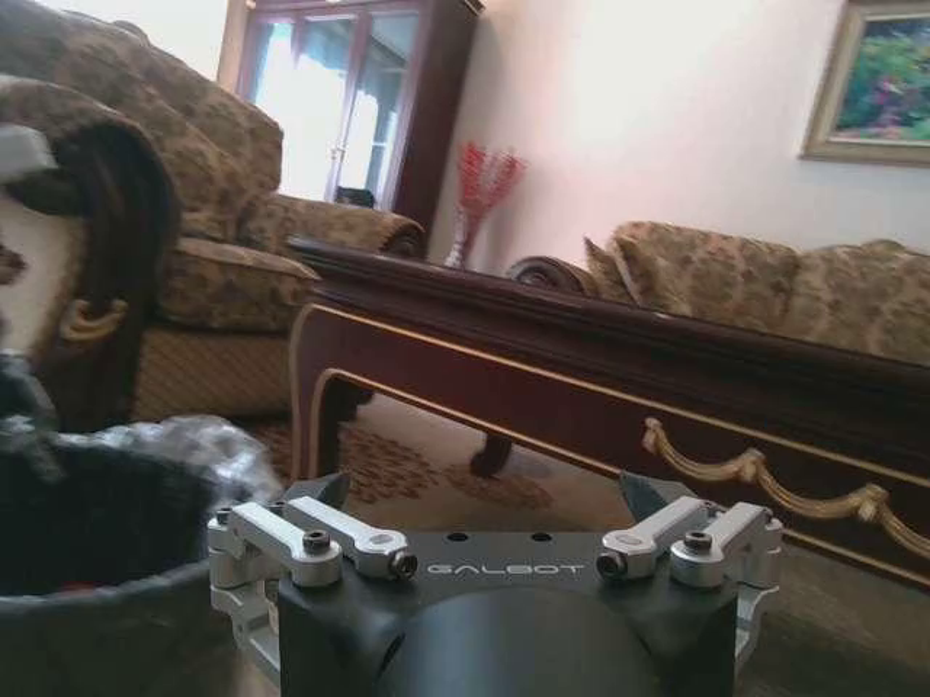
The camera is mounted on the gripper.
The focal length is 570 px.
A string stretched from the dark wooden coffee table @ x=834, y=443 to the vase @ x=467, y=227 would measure 2559 mm.
